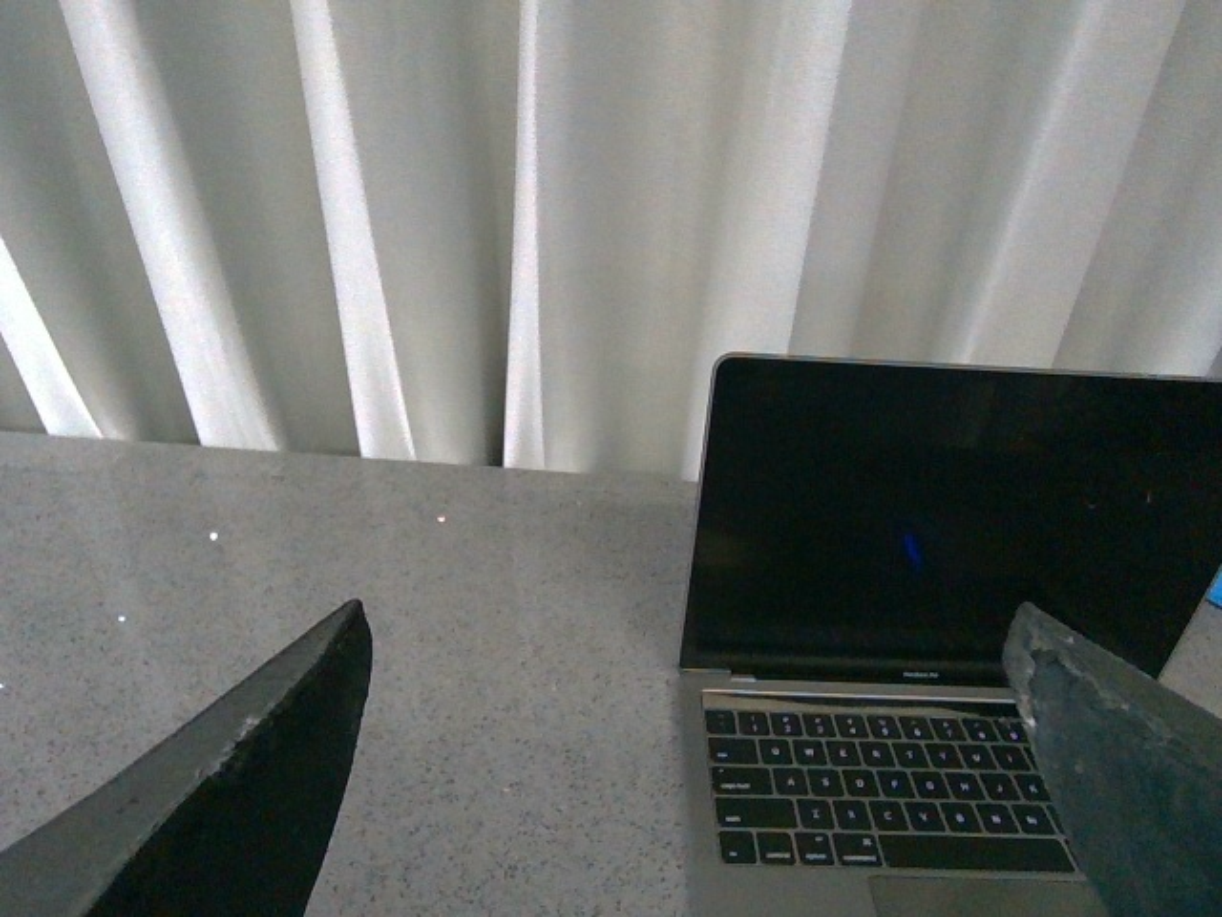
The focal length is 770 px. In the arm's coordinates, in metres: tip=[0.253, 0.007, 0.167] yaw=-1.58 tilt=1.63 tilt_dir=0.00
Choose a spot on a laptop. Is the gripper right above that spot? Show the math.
Laptop: at (863, 765)
Going straight down, the gripper lands: below the image
Gap right in the image ~ 0.137 m
Gap up in the image ~ 0.216 m
Image right, in the arm's axes = (cos(yaw), sin(yaw)) = (cos(-1.58), sin(-1.58)) = (-0.009, -1.000)
Image up, in the arm's axes = (-sin(yaw), cos(yaw)) = (1.000, -0.009)
Move = gap right * image right + gap up * image up = 0.137 * (-0.009, -1.000) + 0.216 * (1.000, -0.009) = (0.215, -0.139) m
New position = tip + move = (0.253, 0.007) + (0.215, -0.139) = (0.468, -0.132) m
Distance to move = sqrt(0.215**2 + (-0.139)**2) = 0.256 m
Lined up (within 0.02 m)? 0.256 >= 0.02, so no
